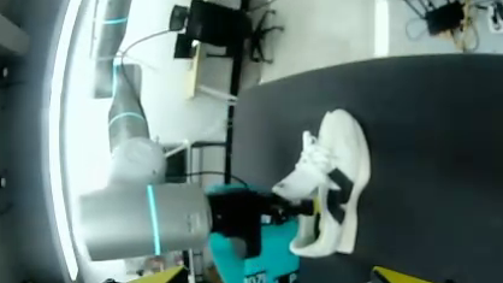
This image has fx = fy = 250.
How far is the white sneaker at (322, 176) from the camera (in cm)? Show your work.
True size ≈ 28.0 cm
Edges: (305, 255), (338, 110)
Size in the image = √((338 - 305)² + (255 - 110)²) = 149 px
Distance from the camera = focal length · true size / size in the image = 250 · 28.0 / 149 = 47.0 cm
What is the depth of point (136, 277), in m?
3.18
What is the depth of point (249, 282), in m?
0.61
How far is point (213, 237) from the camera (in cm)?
97.3
